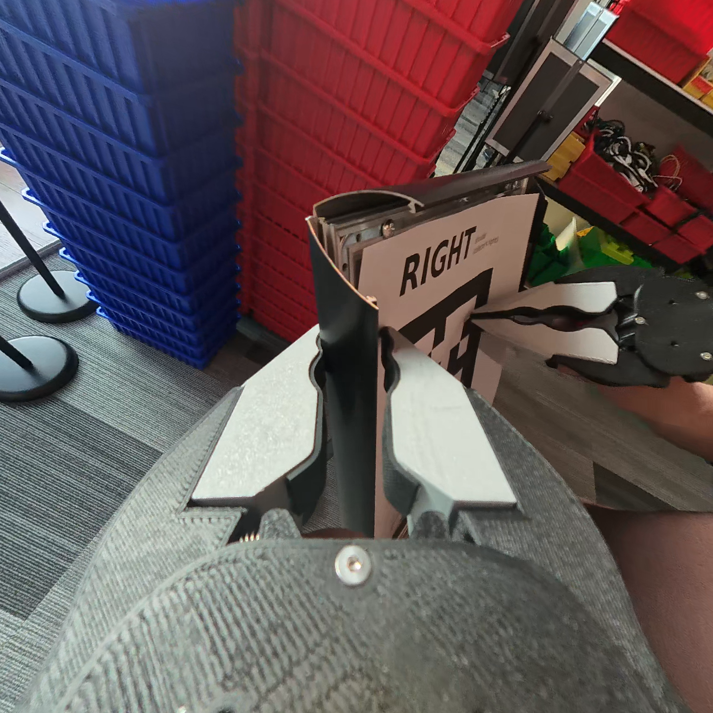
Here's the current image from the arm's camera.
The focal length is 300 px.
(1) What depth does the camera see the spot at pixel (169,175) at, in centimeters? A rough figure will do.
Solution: 56 cm
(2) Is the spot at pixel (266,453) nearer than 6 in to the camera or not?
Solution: yes
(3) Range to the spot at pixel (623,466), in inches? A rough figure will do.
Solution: 66 in
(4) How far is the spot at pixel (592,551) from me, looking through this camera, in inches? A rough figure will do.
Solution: 2 in
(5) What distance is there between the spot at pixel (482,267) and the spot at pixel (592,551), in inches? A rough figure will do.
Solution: 8 in
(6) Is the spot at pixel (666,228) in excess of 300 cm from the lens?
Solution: no
